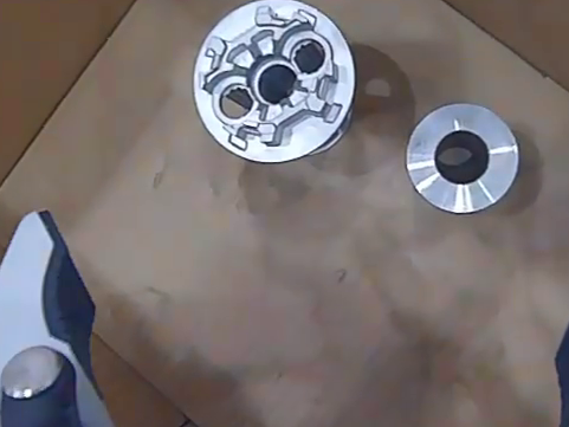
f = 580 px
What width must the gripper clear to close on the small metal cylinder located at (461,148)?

0.039 meters

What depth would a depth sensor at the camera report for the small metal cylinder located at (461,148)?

0.212 meters

